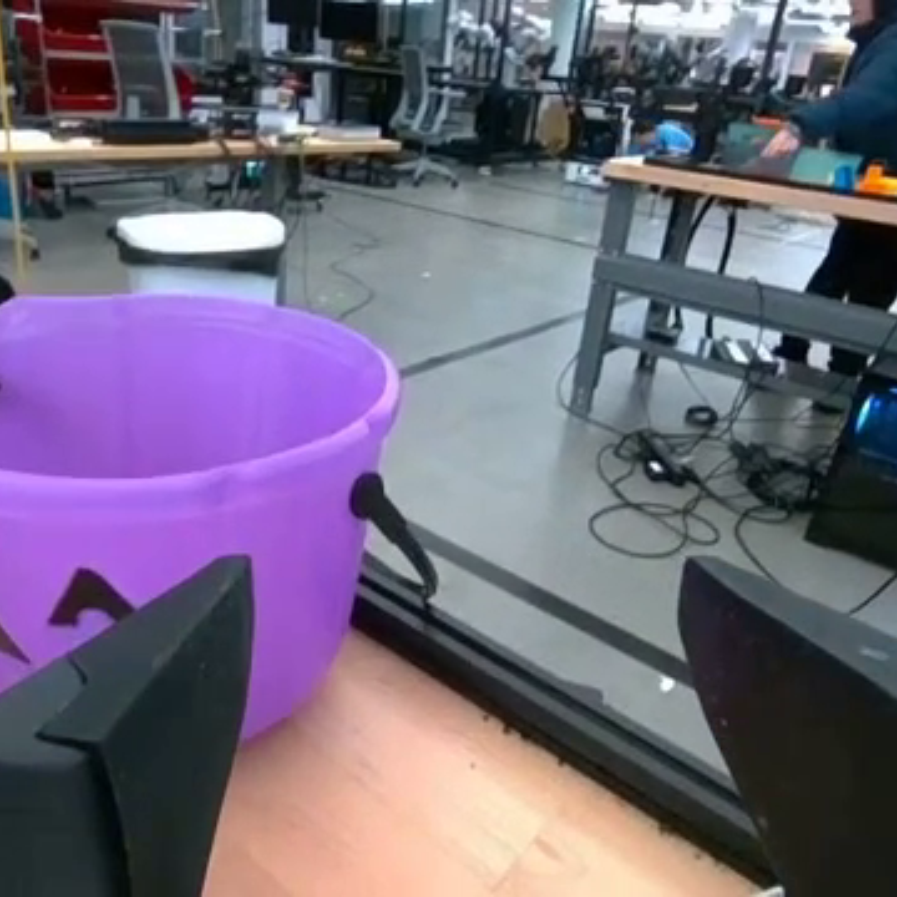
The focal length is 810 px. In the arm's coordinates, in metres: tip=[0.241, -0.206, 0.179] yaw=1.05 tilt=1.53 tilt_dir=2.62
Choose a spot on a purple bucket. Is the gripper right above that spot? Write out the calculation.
Purple bucket: pixel (133, 499)
Where the gripper would land: below the image
Gap right in the image ~ -0.079 m
Gap up in the image ~ 0.097 m
Image right, in the arm's axes = (cos(yaw), sin(yaw)) = (cos(1.05), sin(1.05)) = (0.498, 0.867)
Image up, in the arm's axes = (-sin(yaw), cos(yaw)) = (-0.867, 0.498)
Move = gap right * image right + gap up * image up = -0.079 * (0.498, 0.867) + 0.097 * (-0.867, 0.498) = (-0.123, -0.020) m
New position = tip + move = (0.241, -0.206) + (-0.123, -0.020) = (0.118, -0.226) m
Distance to move = sqrt((-0.123)**2 + (-0.020)**2) = 0.125 m
Lined up (within 0.02 m)? 0.125 >= 0.02, so no
